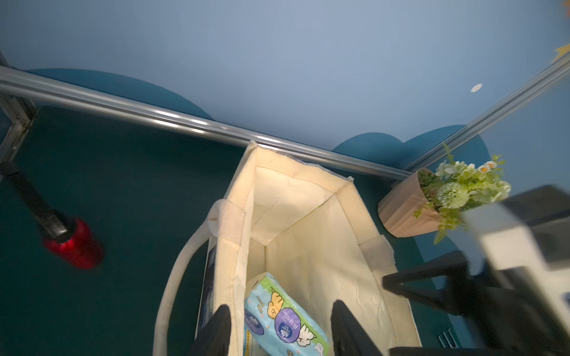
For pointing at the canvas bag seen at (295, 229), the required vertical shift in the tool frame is down.
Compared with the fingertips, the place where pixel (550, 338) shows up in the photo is lower.
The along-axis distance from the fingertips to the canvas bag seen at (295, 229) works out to 0.251 m.
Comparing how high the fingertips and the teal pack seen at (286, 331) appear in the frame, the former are higher.
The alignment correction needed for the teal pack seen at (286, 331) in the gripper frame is 0.006 m right and 0.205 m down.
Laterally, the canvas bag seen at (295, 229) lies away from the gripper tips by 0.027 m right.
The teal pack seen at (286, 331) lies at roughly 0.280 m from the camera.
